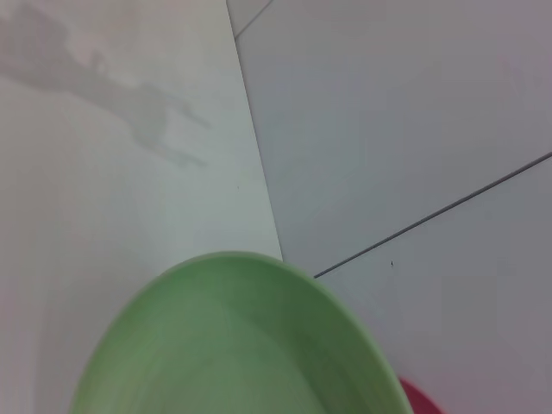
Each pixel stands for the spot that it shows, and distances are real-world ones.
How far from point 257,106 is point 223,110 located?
96 mm

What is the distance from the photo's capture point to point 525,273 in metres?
0.41

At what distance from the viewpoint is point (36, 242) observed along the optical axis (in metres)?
0.36

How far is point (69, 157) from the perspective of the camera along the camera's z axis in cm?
41.2

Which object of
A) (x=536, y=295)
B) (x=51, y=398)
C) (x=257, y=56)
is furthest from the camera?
(x=257, y=56)

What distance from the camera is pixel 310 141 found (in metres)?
0.60

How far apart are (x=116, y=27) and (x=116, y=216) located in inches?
8.40

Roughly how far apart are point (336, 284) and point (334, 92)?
0.21 meters

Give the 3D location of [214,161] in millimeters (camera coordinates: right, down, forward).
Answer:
(-70, -48, 539)

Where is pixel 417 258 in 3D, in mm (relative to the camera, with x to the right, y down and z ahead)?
(124, 46, 482)

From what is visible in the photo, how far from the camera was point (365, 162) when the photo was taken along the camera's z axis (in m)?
0.54

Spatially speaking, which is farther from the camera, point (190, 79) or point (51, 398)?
point (190, 79)

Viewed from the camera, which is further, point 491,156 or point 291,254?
point 291,254

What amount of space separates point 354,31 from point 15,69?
0.34 meters

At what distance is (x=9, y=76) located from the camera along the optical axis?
40.4 centimetres

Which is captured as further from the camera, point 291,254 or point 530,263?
point 291,254

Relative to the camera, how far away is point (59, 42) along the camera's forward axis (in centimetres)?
45.7

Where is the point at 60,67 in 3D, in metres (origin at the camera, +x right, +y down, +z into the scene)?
(-0.187, -0.119, 0.446)

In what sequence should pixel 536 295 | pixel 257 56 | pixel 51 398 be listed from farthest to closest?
pixel 257 56 → pixel 536 295 → pixel 51 398

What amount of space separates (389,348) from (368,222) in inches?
4.80

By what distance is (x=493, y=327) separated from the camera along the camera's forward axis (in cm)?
42.2

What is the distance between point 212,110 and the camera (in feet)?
1.89

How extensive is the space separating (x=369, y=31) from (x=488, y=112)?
17.5 centimetres
